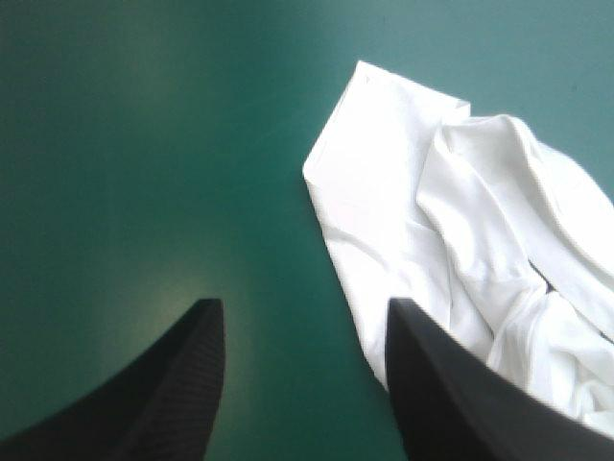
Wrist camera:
<question>Which is the more distant of the spot at (70,18) and the spot at (322,382)?</question>
<answer>The spot at (70,18) is further away.</answer>
<question>The spot at (207,230) — depth? Give it in inches.</question>
<answer>11.7in, roughly.</answer>
<question>I'm wondering how far the spot at (334,265) is from the spot at (322,382). Give it in inches.</question>
<answer>2.7in or so.</answer>
